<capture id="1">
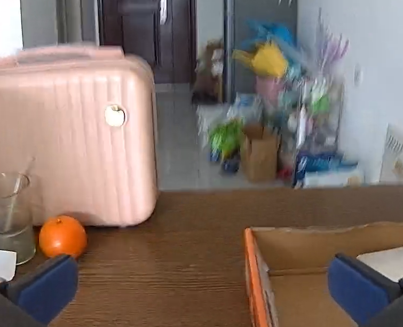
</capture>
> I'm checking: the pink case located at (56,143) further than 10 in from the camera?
yes
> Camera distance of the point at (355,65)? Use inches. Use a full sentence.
The point at (355,65) has a depth from the camera of 73.9 in.
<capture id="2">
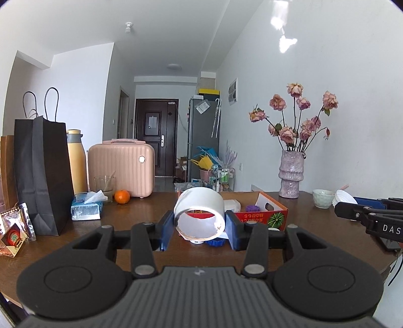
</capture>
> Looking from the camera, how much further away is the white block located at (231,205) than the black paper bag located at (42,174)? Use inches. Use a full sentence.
The depth of the white block located at (231,205) exceeds that of the black paper bag located at (42,174) by 12.1 in.
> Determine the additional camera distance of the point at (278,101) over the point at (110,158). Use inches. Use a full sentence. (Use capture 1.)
Relative to the point at (110,158), the point at (278,101) is further back by 77.0 in.
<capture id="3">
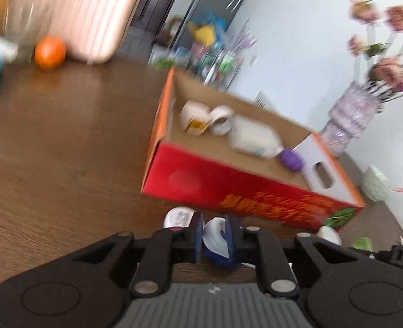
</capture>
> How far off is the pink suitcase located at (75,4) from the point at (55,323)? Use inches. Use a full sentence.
The estimated distance from the pink suitcase located at (75,4) to the point at (55,323) is 19.5 in.
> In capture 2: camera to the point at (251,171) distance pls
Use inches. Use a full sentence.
The distance between the lens and the point at (251,171) is 75.5 in.
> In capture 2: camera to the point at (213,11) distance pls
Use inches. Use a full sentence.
The distance from the camera to the point at (213,11) comes out to 67.1 in.
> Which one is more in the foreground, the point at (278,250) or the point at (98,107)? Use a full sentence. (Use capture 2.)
Of the point at (278,250) and the point at (98,107), the camera is closer to the point at (278,250).
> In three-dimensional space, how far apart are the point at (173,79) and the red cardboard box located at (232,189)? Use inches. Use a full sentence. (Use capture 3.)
Between the point at (173,79) and the red cardboard box located at (232,189), the distance is 8.6 in.
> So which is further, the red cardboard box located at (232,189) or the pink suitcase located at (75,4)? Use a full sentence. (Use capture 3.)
Between the pink suitcase located at (75,4) and the red cardboard box located at (232,189), the one that lies farther from the camera is the pink suitcase.
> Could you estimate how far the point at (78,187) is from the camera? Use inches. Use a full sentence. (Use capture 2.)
The range from the camera to the point at (78,187) is 28.9 in.
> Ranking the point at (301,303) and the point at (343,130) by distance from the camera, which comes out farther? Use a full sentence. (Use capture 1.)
In terms of distance to the camera, between the point at (301,303) and the point at (343,130) the larger belongs to the point at (343,130).
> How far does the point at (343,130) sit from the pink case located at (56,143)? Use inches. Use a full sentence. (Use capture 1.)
The actual distance between the pink case located at (56,143) and the point at (343,130) is close to 71.6 in.
